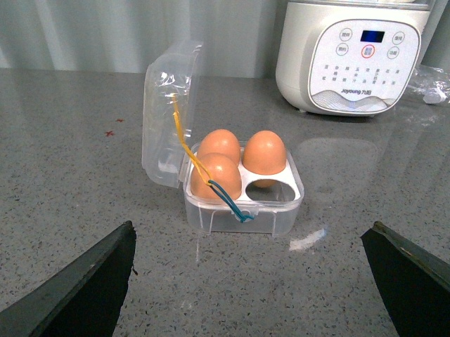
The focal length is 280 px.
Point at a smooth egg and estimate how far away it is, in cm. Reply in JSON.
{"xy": [222, 142], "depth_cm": 25.3}
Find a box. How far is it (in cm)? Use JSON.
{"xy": [172, 75], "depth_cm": 16.3}
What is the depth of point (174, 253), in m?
0.215
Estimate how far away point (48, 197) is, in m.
0.264
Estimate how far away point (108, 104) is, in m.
0.482
